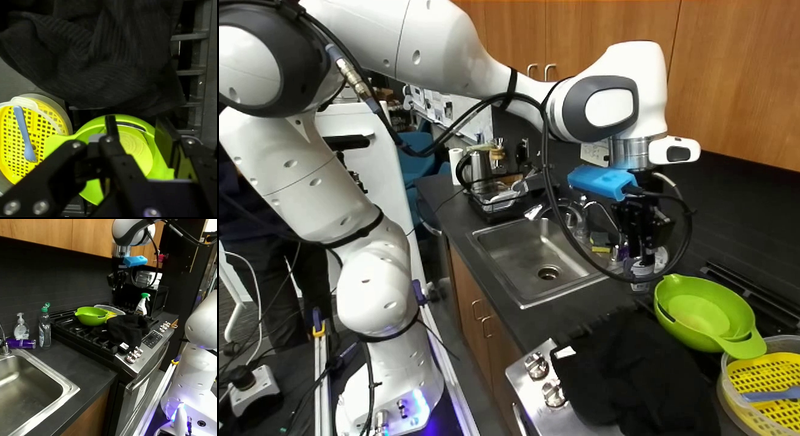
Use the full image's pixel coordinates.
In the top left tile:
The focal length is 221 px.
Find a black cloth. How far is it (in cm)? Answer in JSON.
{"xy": [86, 60], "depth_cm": 32.9}
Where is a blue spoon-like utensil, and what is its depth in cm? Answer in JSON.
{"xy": [25, 134], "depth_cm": 42.5}
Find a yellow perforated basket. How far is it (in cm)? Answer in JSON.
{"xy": [9, 145], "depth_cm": 48.7}
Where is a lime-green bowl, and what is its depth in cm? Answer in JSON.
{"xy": [137, 147], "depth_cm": 38.4}
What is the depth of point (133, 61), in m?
0.30
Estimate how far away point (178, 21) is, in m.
0.34
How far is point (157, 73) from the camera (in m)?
0.31
